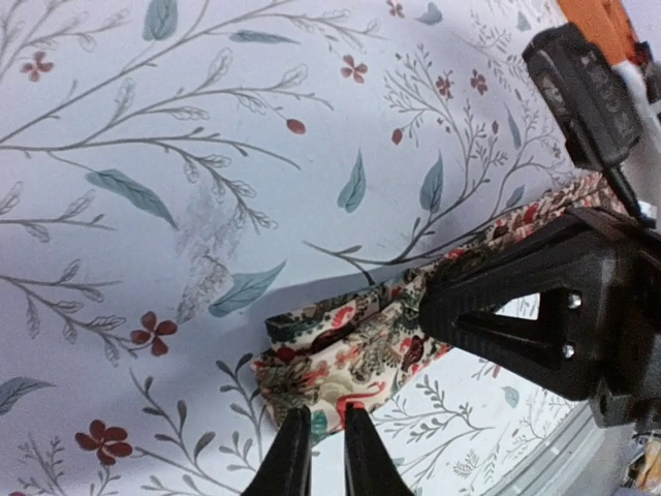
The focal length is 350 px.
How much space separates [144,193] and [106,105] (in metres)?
0.034

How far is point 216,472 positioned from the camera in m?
0.111

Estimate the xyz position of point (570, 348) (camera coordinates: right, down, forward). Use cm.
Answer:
(9.3, 4.1, 10.9)

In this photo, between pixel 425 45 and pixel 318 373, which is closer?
pixel 318 373

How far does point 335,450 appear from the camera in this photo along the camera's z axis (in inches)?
2.72

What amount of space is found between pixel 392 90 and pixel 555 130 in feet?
0.575

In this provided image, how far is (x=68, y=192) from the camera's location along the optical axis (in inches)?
3.60

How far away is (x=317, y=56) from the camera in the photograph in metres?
0.135

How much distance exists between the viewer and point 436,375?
16.3cm

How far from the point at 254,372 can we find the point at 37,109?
0.121m

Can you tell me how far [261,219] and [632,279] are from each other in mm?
136

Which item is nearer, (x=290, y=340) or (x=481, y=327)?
(x=290, y=340)

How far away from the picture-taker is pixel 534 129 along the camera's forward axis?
21.6cm

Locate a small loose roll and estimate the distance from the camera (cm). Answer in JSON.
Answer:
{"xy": [341, 357], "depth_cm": 11.2}

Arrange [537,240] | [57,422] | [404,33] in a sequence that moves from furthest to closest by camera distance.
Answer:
1. [404,33]
2. [537,240]
3. [57,422]

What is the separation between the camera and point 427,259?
16.0 centimetres

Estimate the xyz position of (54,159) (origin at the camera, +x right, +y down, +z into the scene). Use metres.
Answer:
(-0.089, -0.027, 0.089)

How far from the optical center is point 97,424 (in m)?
0.092
